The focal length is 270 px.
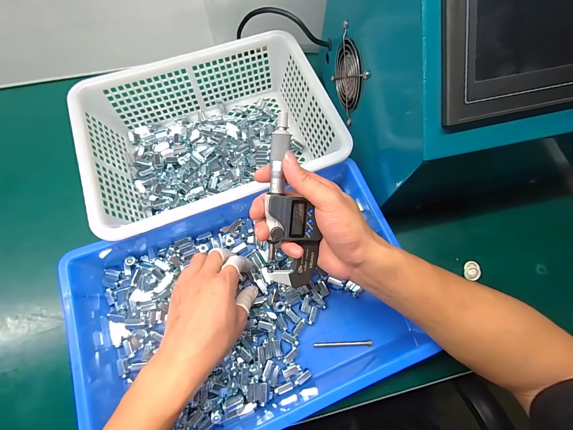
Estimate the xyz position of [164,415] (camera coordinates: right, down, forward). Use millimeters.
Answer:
(-96, 158, 213)

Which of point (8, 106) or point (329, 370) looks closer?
point (329, 370)

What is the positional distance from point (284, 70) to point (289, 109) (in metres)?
0.056

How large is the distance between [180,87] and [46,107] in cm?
20.9

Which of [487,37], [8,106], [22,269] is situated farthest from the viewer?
[8,106]

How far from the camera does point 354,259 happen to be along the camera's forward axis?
0.235m

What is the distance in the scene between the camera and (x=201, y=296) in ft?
0.869

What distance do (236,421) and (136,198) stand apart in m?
0.303

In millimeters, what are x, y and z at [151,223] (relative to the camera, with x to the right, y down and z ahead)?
(-147, 9, 295)

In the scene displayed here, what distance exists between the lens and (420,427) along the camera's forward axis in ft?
1.436

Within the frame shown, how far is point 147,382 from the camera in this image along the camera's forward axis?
0.741 ft

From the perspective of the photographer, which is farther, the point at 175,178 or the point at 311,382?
the point at 175,178

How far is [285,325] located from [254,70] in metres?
0.379

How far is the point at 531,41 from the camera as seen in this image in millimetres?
217

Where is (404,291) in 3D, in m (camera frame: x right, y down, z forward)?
(0.104, 0.068, 0.239)

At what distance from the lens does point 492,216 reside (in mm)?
395

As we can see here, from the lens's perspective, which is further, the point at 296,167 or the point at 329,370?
the point at 329,370

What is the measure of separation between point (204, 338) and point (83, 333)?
0.504 ft

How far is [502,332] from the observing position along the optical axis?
0.759 ft

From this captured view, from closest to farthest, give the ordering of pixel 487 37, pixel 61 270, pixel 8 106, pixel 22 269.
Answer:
pixel 487 37
pixel 61 270
pixel 22 269
pixel 8 106

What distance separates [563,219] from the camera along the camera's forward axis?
39.7cm

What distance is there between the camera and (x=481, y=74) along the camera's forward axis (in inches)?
8.55

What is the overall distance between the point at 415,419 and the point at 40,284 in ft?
1.957
